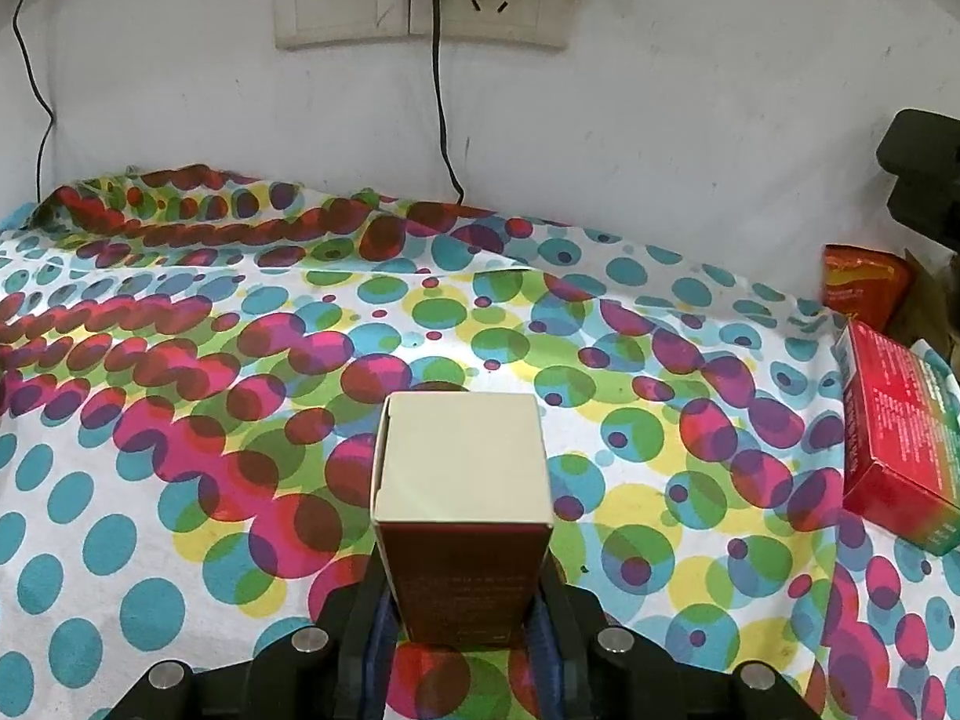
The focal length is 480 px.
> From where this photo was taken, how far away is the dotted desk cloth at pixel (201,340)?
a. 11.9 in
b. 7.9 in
b
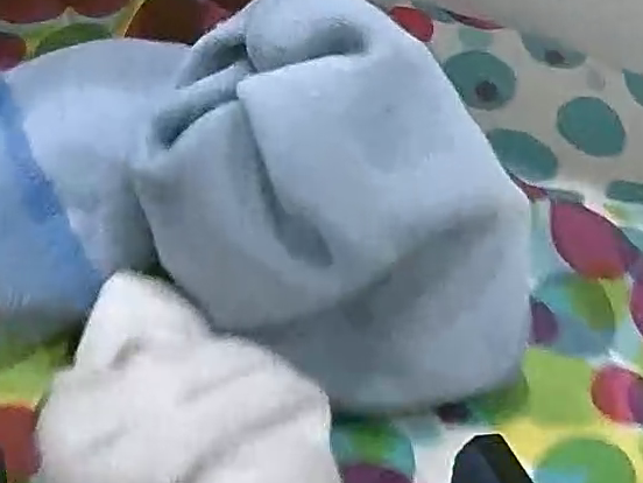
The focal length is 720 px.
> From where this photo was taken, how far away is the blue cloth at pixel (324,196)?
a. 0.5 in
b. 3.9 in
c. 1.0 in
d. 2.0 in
b
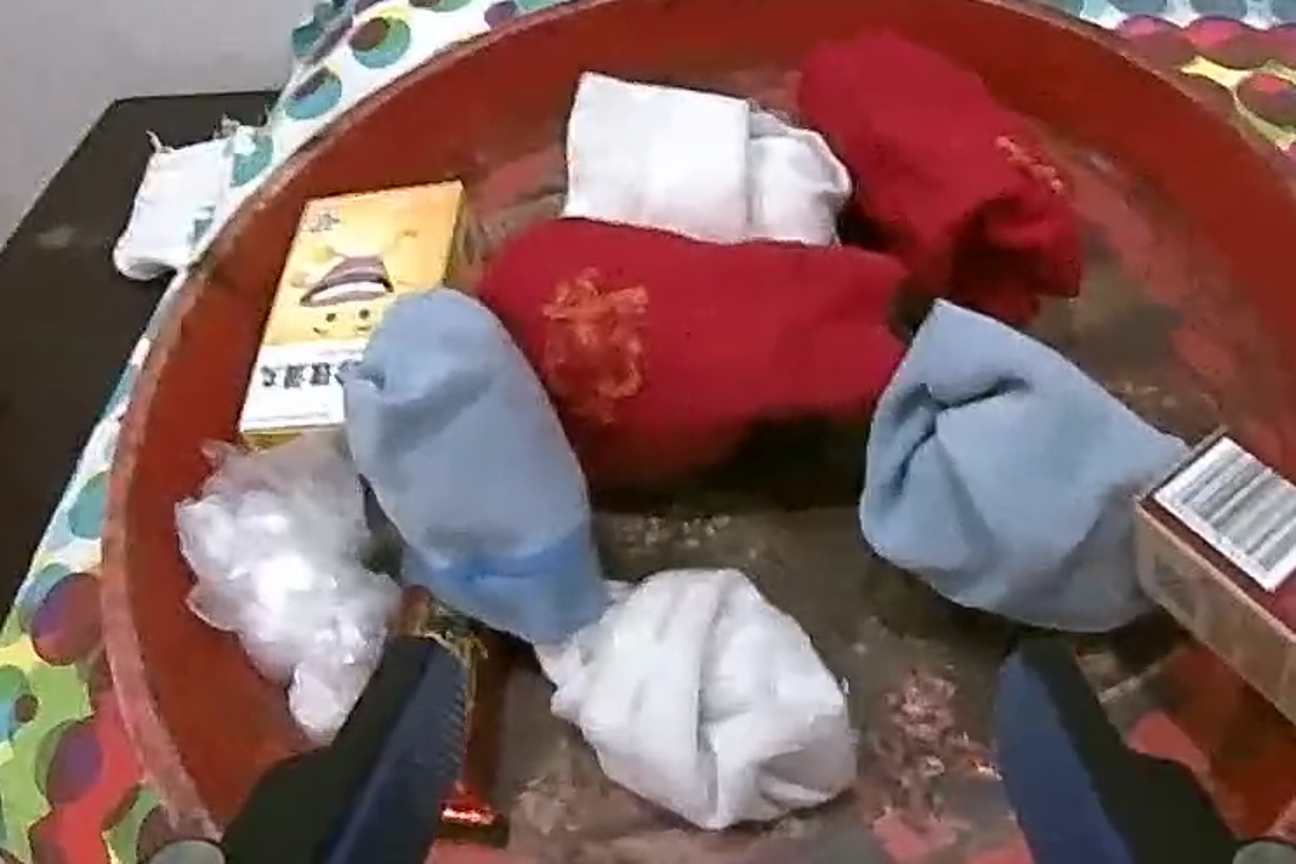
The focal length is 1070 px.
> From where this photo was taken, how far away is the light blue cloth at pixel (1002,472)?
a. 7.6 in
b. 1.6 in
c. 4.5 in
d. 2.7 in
a
